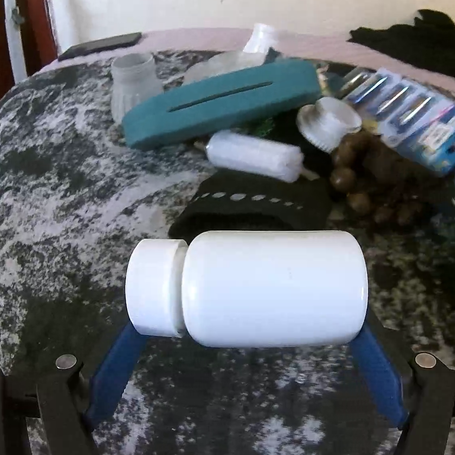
(1) As the image shows it, is the white bottle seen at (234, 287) left or right of the mottled grey-black cloth seen at (42, 204)? Format: JSON
Solution: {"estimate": "right"}
(2) Ignoring left and right, is the white bottle up or down from the mottled grey-black cloth seen at (42, 204) in the picture? Format: JSON
Solution: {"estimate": "down"}
(3) Please say whether the white bottle is too wide for gripper fingers that open to 2 centimeters. Format: JSON
Solution: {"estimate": true}
(4) Seen from the camera, does the white bottle have to move closer or farther to get over to the mottled grey-black cloth seen at (42, 204)? Format: JSON
Solution: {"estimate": "farther"}
